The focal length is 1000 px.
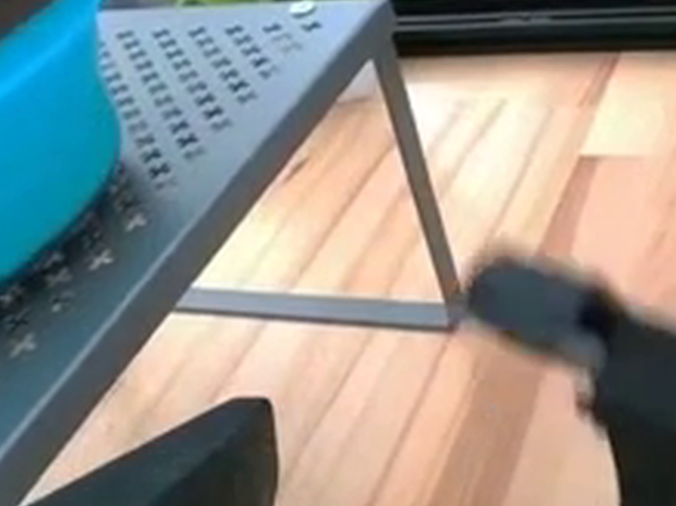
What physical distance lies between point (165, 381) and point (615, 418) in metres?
0.279

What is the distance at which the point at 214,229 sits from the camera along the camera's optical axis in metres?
0.277

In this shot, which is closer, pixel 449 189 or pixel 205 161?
pixel 205 161

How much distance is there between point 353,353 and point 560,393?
10.0 cm

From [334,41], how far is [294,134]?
0.149ft

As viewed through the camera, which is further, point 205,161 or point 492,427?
point 492,427

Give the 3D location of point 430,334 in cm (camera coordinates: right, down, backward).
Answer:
(4.2, 3.6, -44.0)

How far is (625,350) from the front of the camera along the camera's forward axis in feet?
0.758

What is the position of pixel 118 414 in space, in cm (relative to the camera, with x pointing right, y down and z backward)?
(-9.3, 7.1, -45.7)

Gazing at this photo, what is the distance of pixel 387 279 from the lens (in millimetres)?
479

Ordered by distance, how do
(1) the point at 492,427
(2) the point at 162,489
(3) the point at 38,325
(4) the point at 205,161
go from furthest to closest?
(1) the point at 492,427
(4) the point at 205,161
(3) the point at 38,325
(2) the point at 162,489

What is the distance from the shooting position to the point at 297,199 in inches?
22.08

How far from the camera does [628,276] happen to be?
17.08 inches

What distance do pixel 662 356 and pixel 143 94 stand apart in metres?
0.196

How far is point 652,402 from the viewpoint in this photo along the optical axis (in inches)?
8.73

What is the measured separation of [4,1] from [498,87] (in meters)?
0.426

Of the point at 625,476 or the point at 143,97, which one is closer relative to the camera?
the point at 625,476

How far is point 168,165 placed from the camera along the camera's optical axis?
299mm

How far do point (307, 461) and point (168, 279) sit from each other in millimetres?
163

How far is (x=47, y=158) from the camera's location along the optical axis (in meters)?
0.249

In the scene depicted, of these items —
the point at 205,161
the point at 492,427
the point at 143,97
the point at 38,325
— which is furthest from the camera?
the point at 492,427

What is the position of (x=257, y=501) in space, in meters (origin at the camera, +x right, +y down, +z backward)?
(-0.008, 0.025, -0.102)

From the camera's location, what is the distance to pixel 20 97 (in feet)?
0.755
